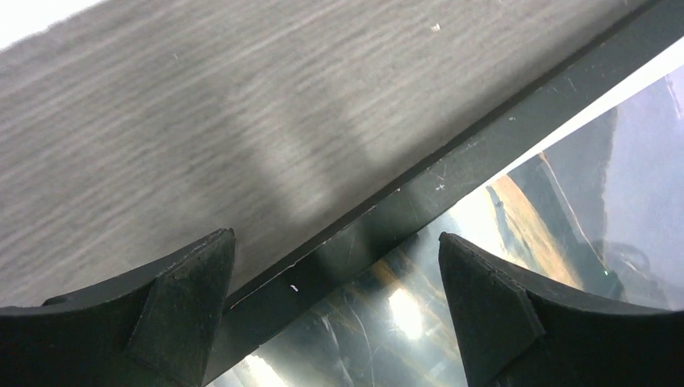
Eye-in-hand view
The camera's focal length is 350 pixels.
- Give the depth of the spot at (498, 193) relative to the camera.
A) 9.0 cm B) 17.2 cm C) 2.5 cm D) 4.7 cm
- B) 17.2 cm
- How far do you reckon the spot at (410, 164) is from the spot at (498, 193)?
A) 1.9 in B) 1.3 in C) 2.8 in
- A) 1.9 in
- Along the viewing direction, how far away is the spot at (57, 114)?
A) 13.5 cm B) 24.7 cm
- A) 13.5 cm
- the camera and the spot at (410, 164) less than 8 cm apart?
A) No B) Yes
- A) No
